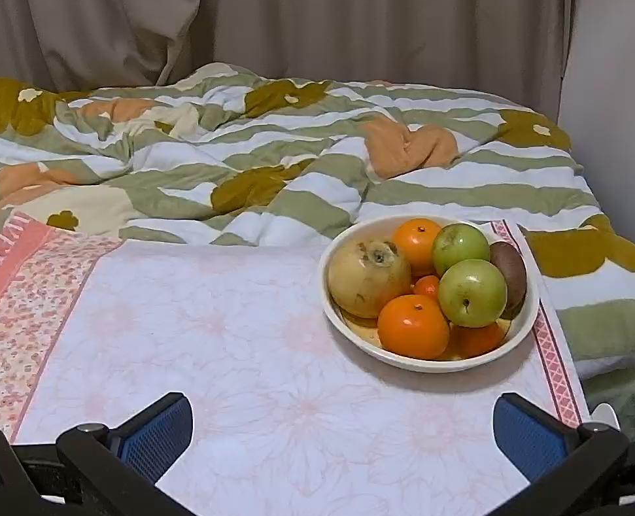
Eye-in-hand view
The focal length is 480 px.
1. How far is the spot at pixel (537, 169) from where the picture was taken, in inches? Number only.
38.0
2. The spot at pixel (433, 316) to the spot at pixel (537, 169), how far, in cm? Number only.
74.3
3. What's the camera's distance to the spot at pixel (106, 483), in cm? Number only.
6.9
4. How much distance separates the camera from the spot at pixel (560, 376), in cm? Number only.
37.0
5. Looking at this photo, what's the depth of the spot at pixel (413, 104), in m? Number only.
1.250
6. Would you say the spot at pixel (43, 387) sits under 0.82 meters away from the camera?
yep
